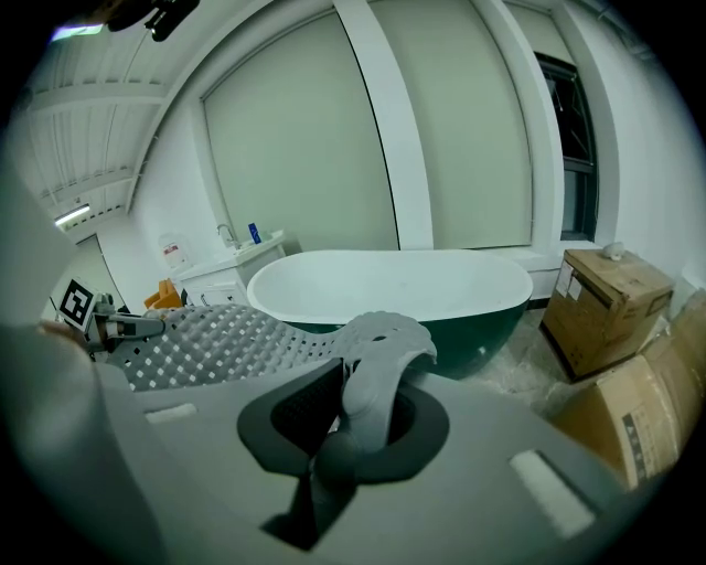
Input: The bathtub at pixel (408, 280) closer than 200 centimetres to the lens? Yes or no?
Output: yes
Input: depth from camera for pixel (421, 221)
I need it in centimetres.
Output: The distance between the lens and pixel (421, 221) is 89.0 centimetres.
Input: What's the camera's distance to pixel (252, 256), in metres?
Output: The camera sees pixel (252, 256) at a depth of 0.887 metres.
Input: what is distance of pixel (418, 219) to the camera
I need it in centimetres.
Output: From the viewpoint of this photo, pixel (418, 219) is 88.8 centimetres away.
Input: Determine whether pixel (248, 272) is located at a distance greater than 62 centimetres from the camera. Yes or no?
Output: yes
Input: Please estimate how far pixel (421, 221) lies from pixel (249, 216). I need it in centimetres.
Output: The real-world distance between pixel (421, 221) and pixel (249, 216) is approximately 142.9 centimetres.
